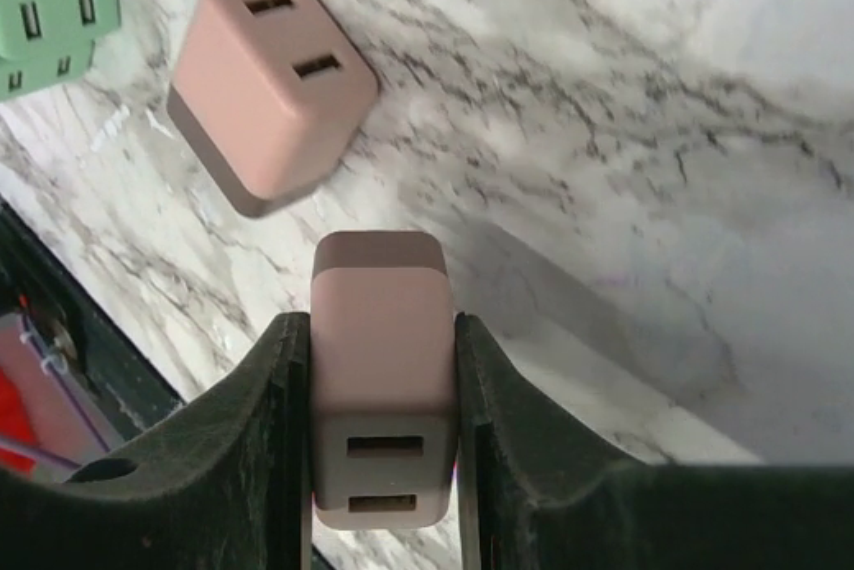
| viewer distance to the pink plug seen at (380, 365) | 121 mm. |
